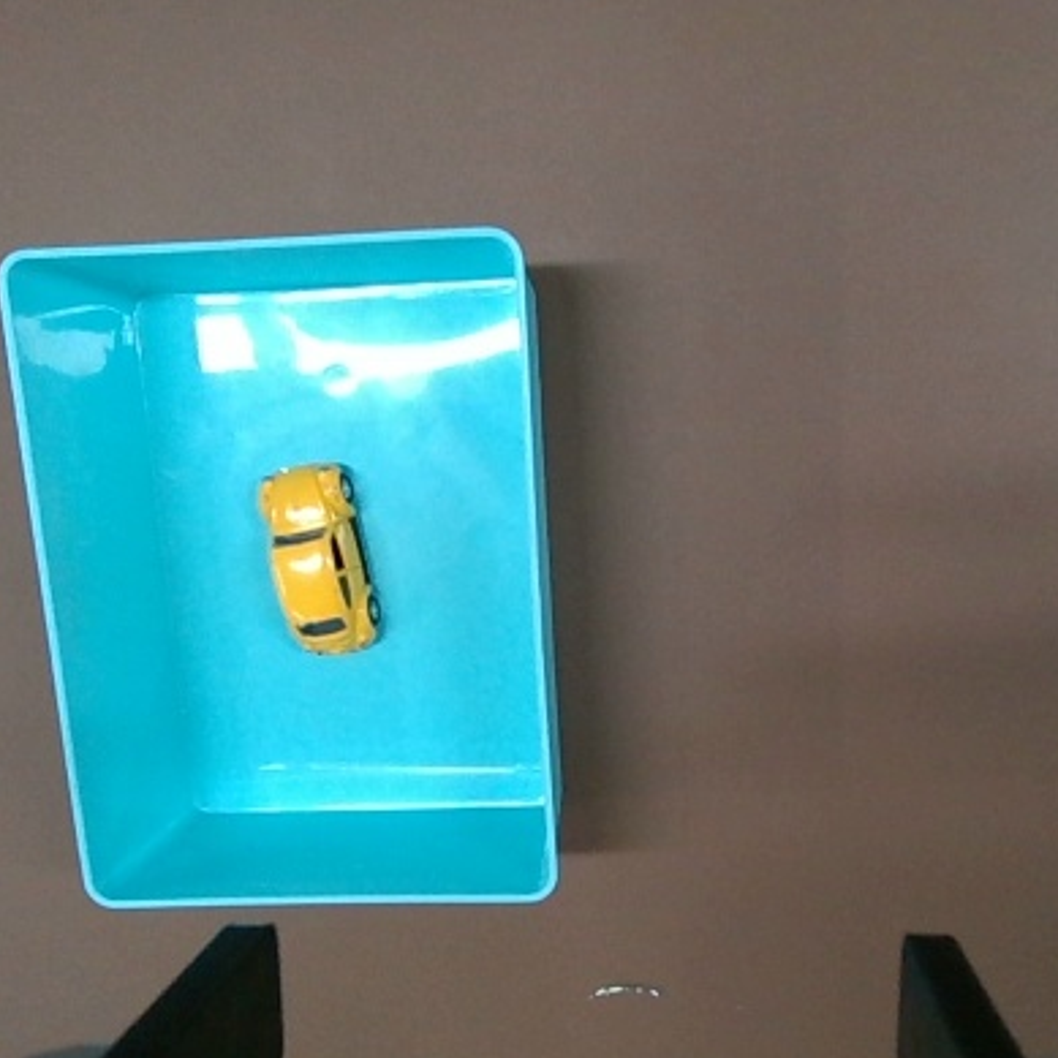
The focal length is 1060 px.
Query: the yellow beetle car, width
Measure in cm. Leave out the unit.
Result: 4.7
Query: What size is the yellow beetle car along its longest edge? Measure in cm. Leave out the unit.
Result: 10.2
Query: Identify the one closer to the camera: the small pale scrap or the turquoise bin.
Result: turquoise bin
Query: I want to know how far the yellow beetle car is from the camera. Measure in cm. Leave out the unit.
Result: 56.6
